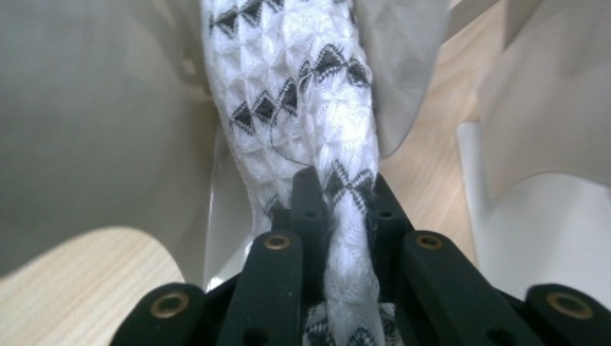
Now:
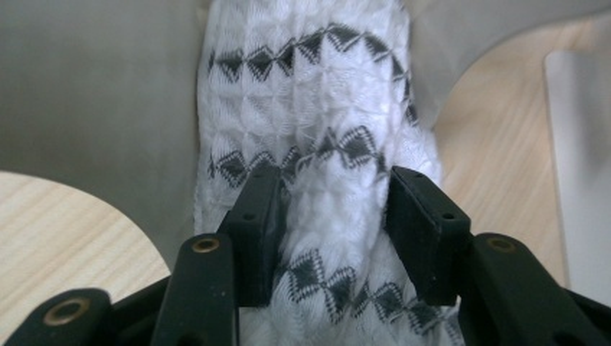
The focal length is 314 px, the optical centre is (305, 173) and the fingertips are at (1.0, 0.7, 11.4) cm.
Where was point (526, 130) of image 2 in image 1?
[438, 175]
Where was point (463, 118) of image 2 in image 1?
[394, 166]
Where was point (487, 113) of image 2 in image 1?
[411, 162]
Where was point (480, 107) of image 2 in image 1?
[406, 158]
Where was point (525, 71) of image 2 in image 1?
[439, 130]
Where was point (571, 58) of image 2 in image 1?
[474, 129]
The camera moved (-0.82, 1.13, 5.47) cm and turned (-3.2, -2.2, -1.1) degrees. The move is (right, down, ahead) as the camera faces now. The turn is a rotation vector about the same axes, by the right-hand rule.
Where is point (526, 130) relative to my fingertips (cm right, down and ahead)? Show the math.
Same point in image 1: (438, 175)
Lens distortion: small
With the camera's turn undone = (438, 175) rotated by (3.2, 2.2, 1.1) degrees = (453, 160)
Parallax in x = 453 − 526 = -73 px
Pixels from centre = 453 − 305 = 148 px
Depth = (focal length × move right − pixels from centre × move ahead) / parallax = (314 × (-0.82) − 148 × 5.47) / (-73) = (-257.48 − 809.56) / (-73) = -1067.04 / (-73) = 14.6 cm
Right of the camera ≈ 10.4 cm
Down from the camera ≈ -2.0 cm
From the fingertips = (right, down, depth) − fingertips = (10.4, -2.0, 14.6) − (1.0, 0.7, 11.4) = (9.4, -2.7, 3.2) cm
Between the fingers? no
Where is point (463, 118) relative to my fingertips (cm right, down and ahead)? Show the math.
Same point in image 1: (394, 166)
Lens distortion: small
With the camera's turn undone = (394, 166) rotated by (3.2, 2.2, 1.1) degrees = (408, 150)
Parallax in x = 408 − 463 = -55 px
Pixels from centre = 408 − 305 = 103 px
Depth = (focal length × move right − pixels from centre × move ahead) / parallax = (314 × (-0.82) − 103 × 5.47) / (-55) = (-257.48 − 563.41) / (-55) = -820.89 / (-55) = 14.9 cm
Right of the camera = (x − centre x) × depth / focal length = (463 − 305) × 14.9 / 314 = 7.5 cm
Down from the camera = (y − centre y) × depth / focal length = (118 − 173) × 14.9 / 314 = -2.6 cm
From the fingertips = (right, down, depth) − fingertips = (7.5, -2.6, 14.9) − (1.0, 0.7, 11.4) = (6.5, -3.3, 3.5) cm
Between the fingers? no
